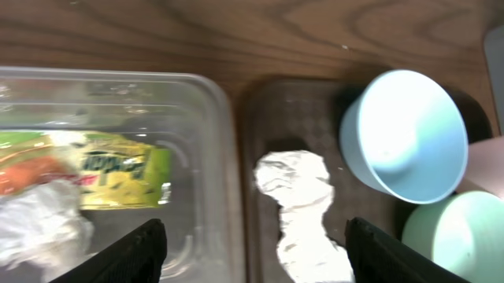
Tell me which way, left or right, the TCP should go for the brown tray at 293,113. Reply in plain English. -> With respect to the fingers, the brown tray at 293,113 is located on the right.
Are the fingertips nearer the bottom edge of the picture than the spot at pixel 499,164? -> Yes.
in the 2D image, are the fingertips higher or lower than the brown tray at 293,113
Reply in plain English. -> In the 2D image, the fingertips appear lower than the brown tray at 293,113.
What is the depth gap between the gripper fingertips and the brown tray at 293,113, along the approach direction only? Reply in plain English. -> Only counting the approach direction, the brown tray at 293,113 is forward of the fingertip plane by 6.6 in.
